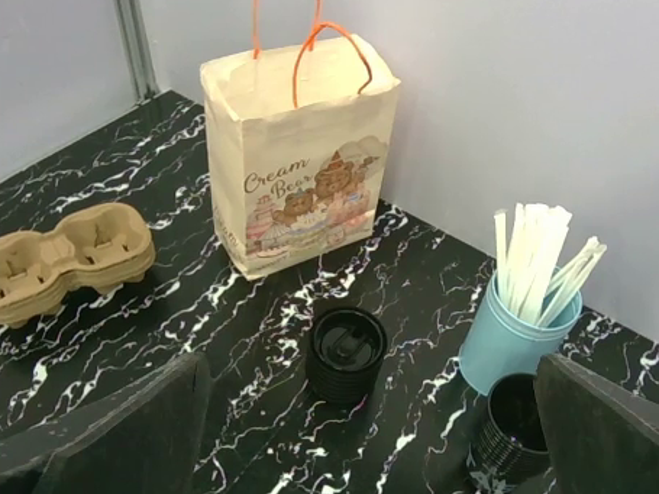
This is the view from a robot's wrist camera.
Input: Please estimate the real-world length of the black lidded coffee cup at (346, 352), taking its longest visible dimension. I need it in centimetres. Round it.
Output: About 12 cm.
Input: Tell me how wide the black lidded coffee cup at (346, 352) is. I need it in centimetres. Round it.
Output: About 8 cm.
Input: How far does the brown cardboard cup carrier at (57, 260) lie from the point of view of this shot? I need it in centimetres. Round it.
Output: About 68 cm.
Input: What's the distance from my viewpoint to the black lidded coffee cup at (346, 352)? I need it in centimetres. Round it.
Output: About 66 cm.
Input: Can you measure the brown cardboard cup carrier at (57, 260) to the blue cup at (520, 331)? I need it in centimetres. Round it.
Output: About 55 cm.
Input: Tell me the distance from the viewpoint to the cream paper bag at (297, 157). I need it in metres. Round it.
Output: About 0.66 m.
